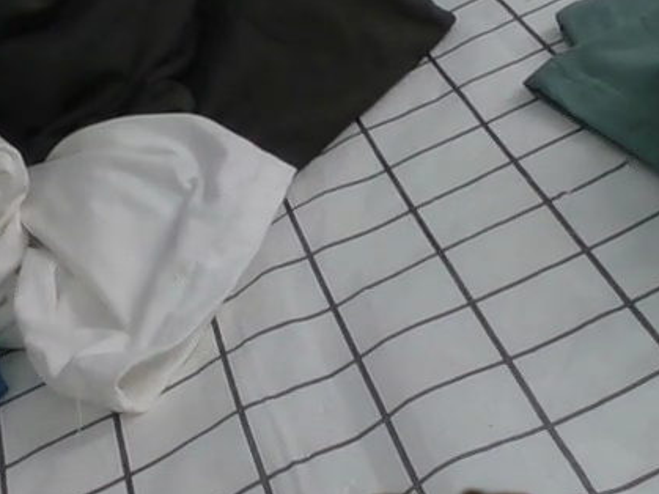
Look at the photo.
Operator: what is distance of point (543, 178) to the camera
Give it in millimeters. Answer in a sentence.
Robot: Point (543, 178) lies at roughly 563 millimetres from the camera.
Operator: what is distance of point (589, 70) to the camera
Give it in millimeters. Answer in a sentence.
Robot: Point (589, 70) lies at roughly 598 millimetres from the camera.
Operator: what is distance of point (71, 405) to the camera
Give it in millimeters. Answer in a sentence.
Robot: Point (71, 405) lies at roughly 565 millimetres from the camera.
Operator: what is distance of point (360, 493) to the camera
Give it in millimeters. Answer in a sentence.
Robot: Point (360, 493) lies at roughly 464 millimetres from the camera.
